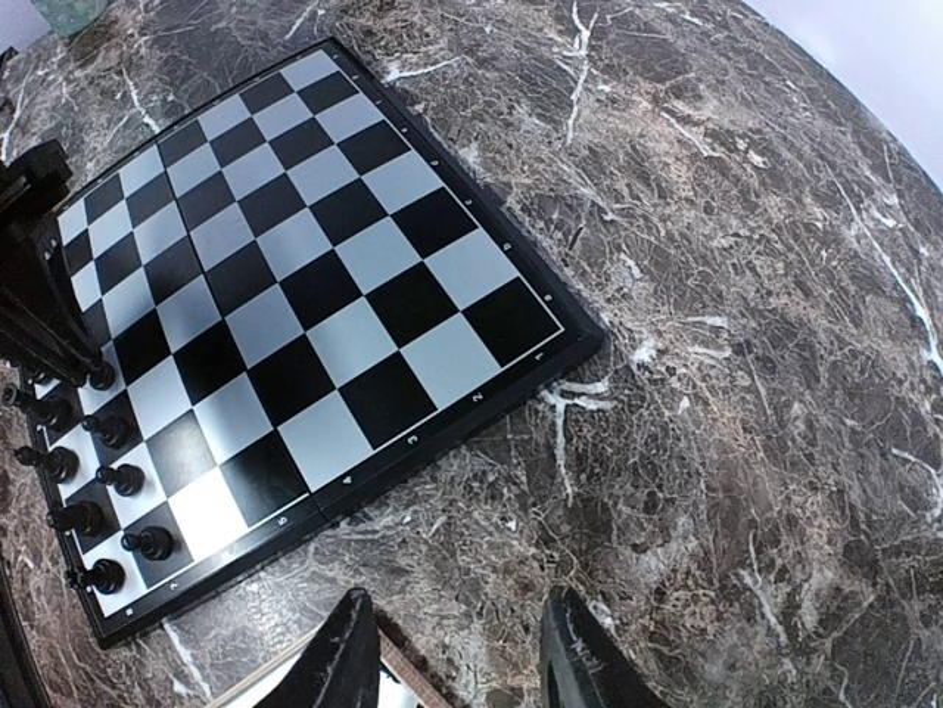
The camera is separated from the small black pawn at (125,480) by 19.4 centimeters.
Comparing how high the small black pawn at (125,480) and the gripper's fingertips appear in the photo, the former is higher.
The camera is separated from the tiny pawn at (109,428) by 20.2 centimeters.
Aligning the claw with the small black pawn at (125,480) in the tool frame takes 15.4 centimeters to the left and 4.8 centimeters down.
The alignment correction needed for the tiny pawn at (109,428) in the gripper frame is 16.8 centimeters to the left and 3.2 centimeters down.
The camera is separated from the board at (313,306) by 22.6 centimeters.
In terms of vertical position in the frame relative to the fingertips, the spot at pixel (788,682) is further down.
